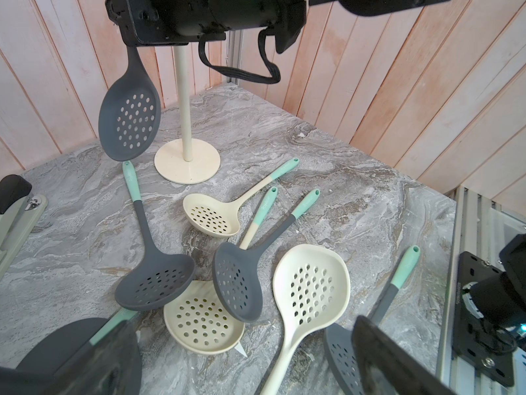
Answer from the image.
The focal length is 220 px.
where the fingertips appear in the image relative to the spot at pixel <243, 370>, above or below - above
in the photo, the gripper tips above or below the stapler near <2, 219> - below
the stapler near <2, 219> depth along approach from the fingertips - 19.8 centimeters
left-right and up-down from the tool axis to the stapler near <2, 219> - 33.1 centimeters to the left and 6.9 centimeters down
